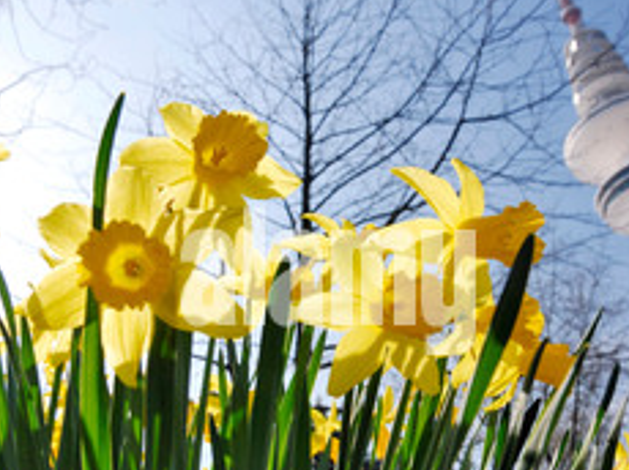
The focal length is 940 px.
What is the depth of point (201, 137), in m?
0.404
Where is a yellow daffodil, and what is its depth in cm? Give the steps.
Location: (132, 271)
Edges: (45, 239), (244, 312)
Span in the image = √((244 − 45)² + (312 − 239)²) = 212 px
Real span ≈ 8.2 cm
Distance from the camera = focal length × real span / span in the image = 940 × 8.2 / 212 = 36.4 cm
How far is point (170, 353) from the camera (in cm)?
37.8
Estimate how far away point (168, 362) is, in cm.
37.7
